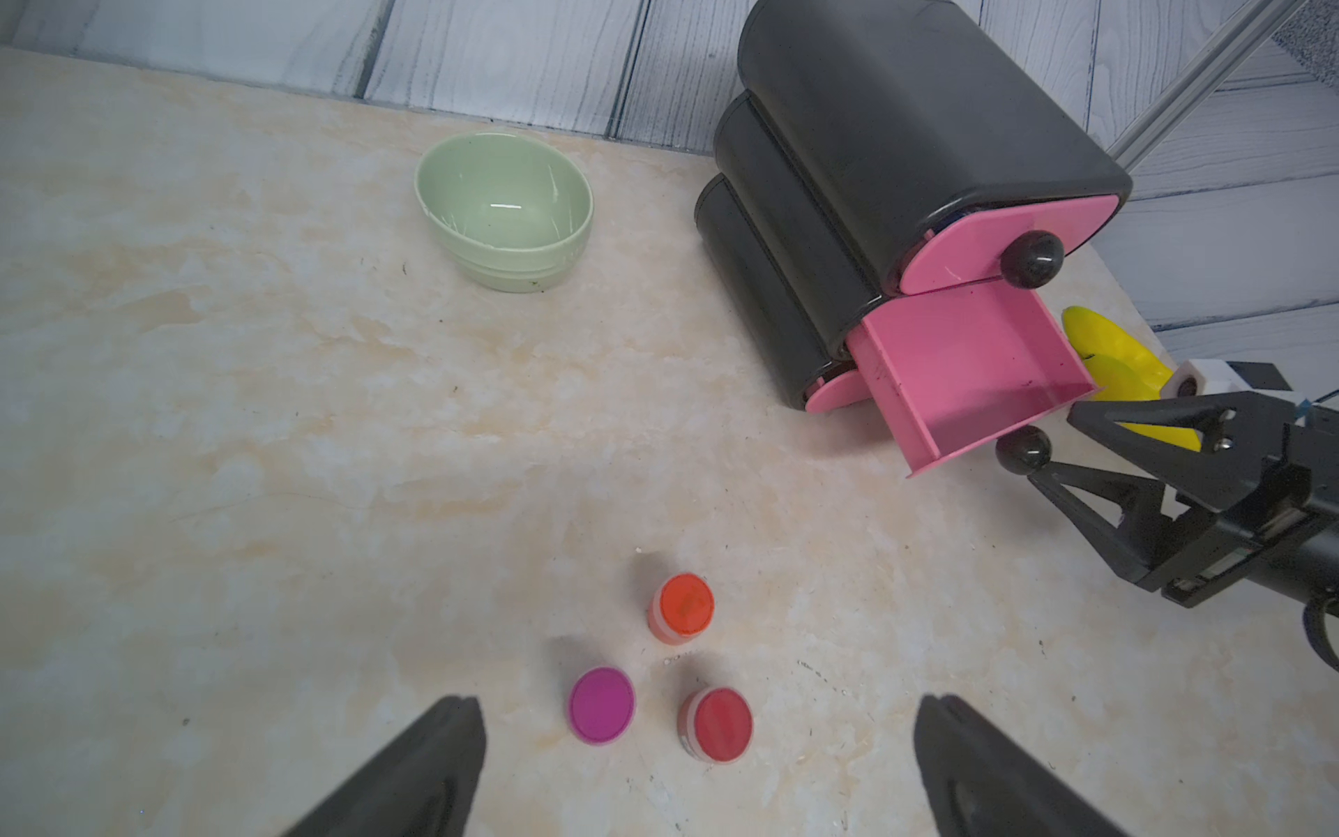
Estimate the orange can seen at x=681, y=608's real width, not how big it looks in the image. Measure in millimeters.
39 mm
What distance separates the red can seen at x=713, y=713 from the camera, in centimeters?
23 cm
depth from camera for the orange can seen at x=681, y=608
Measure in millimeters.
250 mm
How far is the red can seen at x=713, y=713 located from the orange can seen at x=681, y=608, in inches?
2 in
